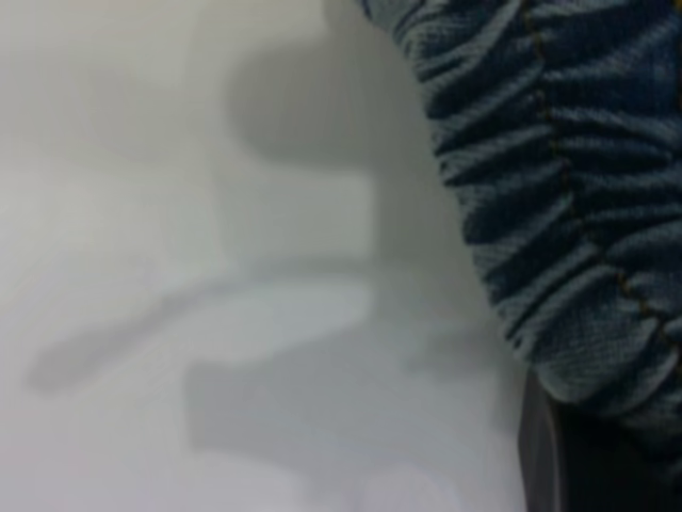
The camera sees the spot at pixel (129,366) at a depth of 14.2 centimetres.
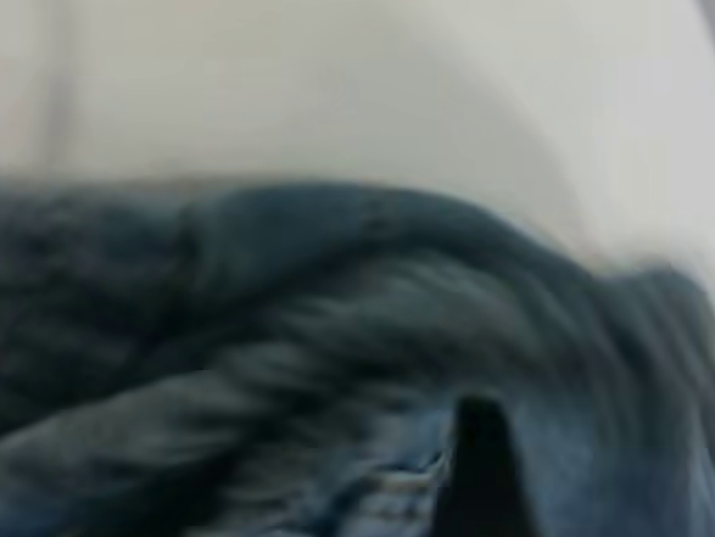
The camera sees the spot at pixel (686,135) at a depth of 24.2 centimetres.
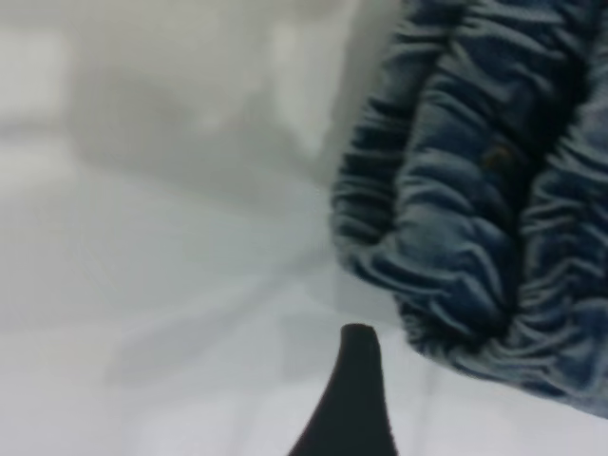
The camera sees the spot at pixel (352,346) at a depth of 11.5 centimetres.
